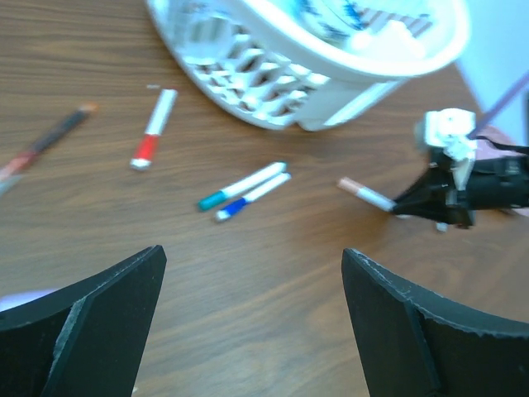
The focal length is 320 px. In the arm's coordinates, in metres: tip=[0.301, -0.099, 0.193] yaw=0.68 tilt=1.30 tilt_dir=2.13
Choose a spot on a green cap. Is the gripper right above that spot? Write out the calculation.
Green cap: pixel (217, 198)
Spot straight below the gripper: (181, 303)
Gap right in the image ≈ 0.024 m
Gap up in the image ≈ 0.108 m
Image right, in the arm's axes = (cos(yaw), sin(yaw)) = (cos(0.68), sin(0.68)) = (0.778, 0.629)
Image up, in the arm's axes = (-sin(yaw), cos(yaw)) = (-0.629, 0.778)
Move = gap right × image right + gap up × image up = 0.024 × (0.778, 0.629) + 0.108 × (-0.629, 0.778) = (-0.049, 0.099) m
New position = tip + move = (0.301, -0.099) + (-0.049, 0.099) = (0.252, 0.000) m
Length of the move = √((-0.049)² + 0.099²) = 0.110 m
Lined up (within 0.02 m)? 0.110 ≥ 0.02, so no
